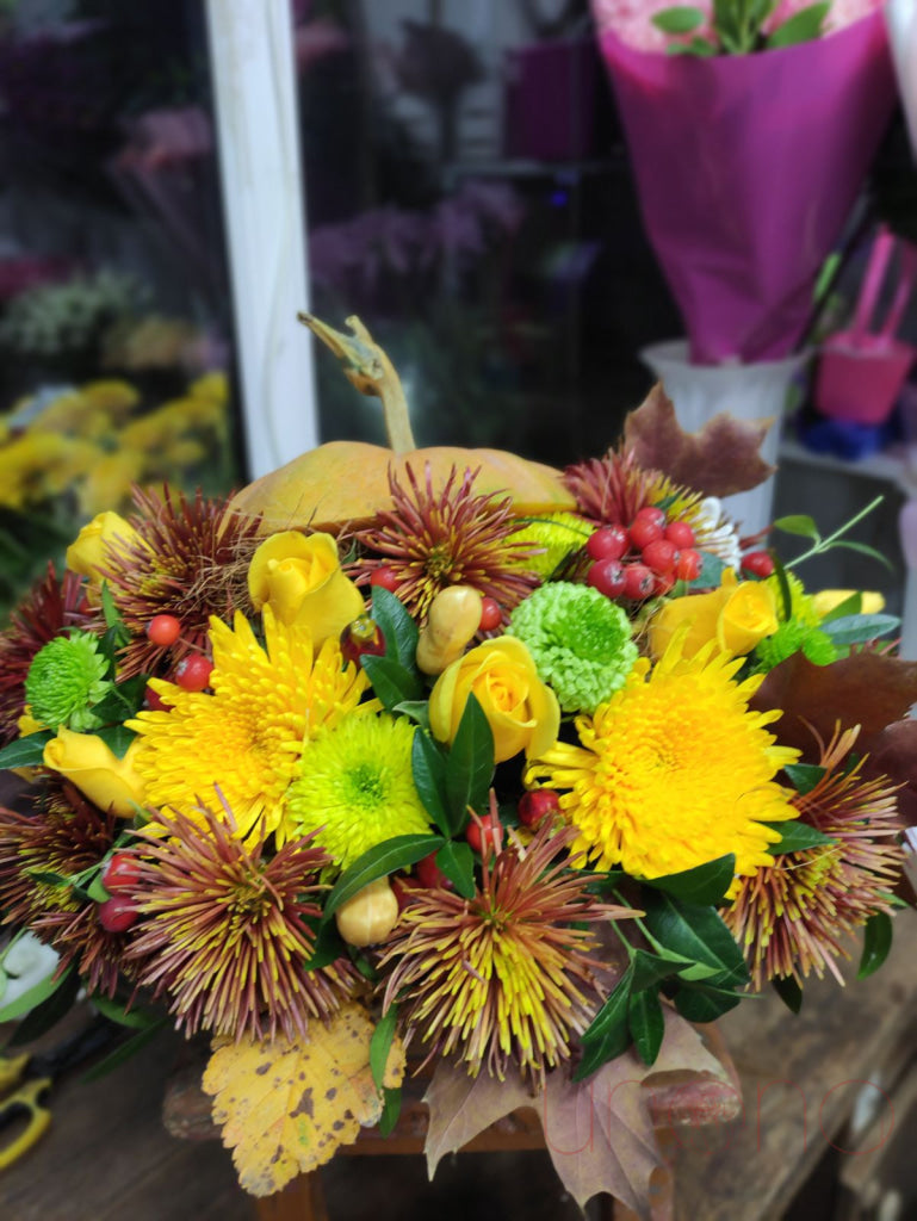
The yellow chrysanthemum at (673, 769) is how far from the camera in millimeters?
approximately 531 mm
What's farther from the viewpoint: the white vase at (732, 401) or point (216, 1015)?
the white vase at (732, 401)
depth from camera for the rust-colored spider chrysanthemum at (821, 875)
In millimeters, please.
approximately 543 mm
